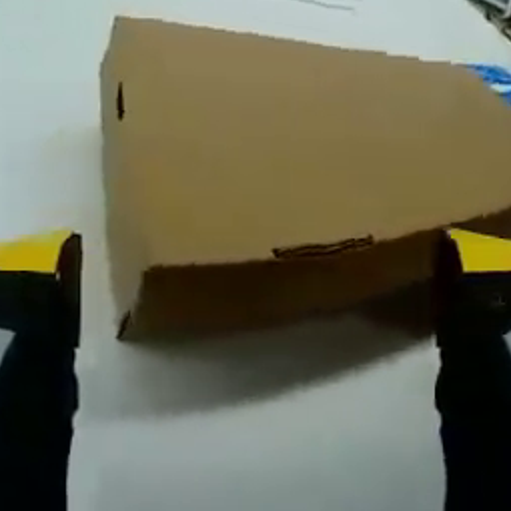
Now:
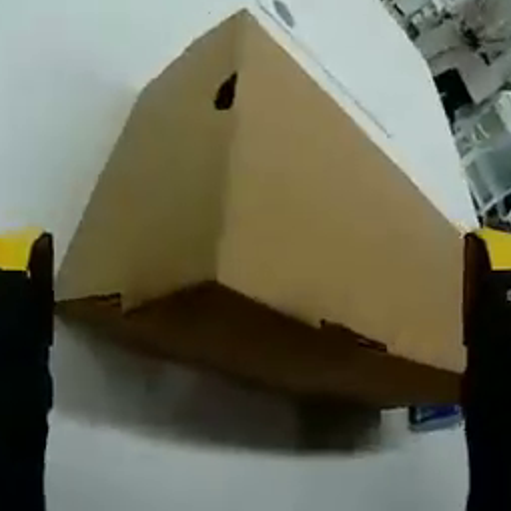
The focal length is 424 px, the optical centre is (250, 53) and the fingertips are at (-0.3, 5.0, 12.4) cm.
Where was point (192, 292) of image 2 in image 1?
[152, 282]
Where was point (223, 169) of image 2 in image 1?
[137, 165]
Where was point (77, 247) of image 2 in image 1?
[110, 278]
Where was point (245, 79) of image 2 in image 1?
[129, 80]
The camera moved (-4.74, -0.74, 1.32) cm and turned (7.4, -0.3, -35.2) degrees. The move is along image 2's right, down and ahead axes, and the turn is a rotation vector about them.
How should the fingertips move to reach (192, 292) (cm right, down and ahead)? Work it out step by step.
Same point in image 1: (152, 282)
Lens distortion: too large to triangulate
Depth by eye ≈ 10.2 cm
Right of the camera ≈ -1.6 cm
Down from the camera ≈ 6.5 cm
From the fingertips = (right, down, depth) - fingertips = (-1.6, 6.5, 10.2) - (-0.3, 5.0, 12.4) = (-1.3, 1.5, -2.2) cm
Between the fingers? maybe
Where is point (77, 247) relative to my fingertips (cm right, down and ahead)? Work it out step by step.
Same point in image 1: (110, 278)
Lens distortion: too large to triangulate
Depth by eye ≈ 15.9 cm
Right of the camera ≈ -7.5 cm
Down from the camera ≈ 8.4 cm
From the fingertips = (right, down, depth) - fingertips = (-7.5, 8.4, 15.9) - (-0.3, 5.0, 12.4) = (-7.2, 3.4, 3.5) cm
Between the fingers? no
